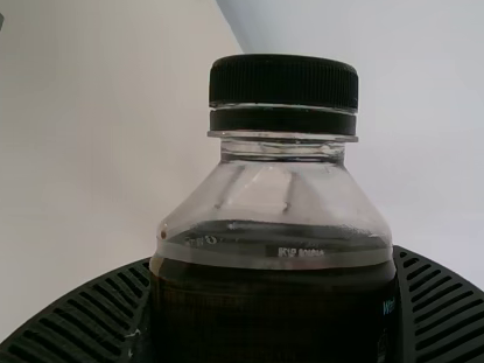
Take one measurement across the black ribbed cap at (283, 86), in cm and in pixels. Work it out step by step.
True size ≈ 1.6 cm
Endpoints: (282, 131), (285, 55)
Size in pixels = √((285 − 282)² + (131 − 55)²) = 76 px
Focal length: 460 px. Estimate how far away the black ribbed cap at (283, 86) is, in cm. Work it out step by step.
Distance from the camera = focal length × true size ÷ size in pixels = 460 × 1.6 ÷ 76 = 9.7 cm
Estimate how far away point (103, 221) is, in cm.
41.0
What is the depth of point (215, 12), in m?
0.522
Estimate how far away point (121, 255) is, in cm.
44.4
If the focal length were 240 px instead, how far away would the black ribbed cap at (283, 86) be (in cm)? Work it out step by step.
Distance from the camera = focal length × true size ÷ size in pixels = 240 × 1.6 ÷ 76 = 5.1 cm
